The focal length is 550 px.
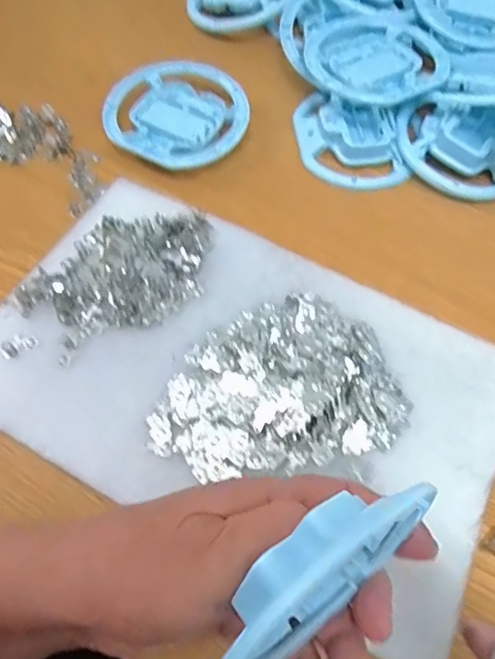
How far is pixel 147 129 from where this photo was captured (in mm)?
423

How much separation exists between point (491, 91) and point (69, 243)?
310 mm

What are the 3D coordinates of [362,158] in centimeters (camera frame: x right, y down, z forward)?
(8.6, -12.7, 41.0)

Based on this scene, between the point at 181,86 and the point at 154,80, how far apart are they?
2.2 centimetres

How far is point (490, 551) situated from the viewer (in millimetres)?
290

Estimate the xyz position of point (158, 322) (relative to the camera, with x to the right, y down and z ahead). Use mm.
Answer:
(-56, -4, 344)

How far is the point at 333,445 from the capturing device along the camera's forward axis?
0.993 feet

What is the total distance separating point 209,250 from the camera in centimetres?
36.9

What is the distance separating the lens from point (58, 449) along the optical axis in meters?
0.309

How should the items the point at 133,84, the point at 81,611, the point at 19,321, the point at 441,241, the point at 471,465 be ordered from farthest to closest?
the point at 133,84
the point at 441,241
the point at 19,321
the point at 471,465
the point at 81,611

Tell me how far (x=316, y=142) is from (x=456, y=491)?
0.269m

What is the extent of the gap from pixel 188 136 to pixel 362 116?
136 millimetres

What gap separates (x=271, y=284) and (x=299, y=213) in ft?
0.256

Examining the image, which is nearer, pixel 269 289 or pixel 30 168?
pixel 269 289

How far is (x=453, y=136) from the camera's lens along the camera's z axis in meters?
0.397

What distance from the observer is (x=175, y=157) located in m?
0.401

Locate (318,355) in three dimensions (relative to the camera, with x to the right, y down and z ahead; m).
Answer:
(0.042, 0.015, 0.325)

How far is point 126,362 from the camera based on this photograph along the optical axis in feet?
1.084

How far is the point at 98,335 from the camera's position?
0.341 m

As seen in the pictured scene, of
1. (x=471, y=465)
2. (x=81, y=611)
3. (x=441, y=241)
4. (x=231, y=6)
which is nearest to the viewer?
(x=81, y=611)

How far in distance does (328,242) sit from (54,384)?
0.208m

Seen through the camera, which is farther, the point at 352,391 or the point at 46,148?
the point at 46,148

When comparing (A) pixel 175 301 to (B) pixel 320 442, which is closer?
(B) pixel 320 442
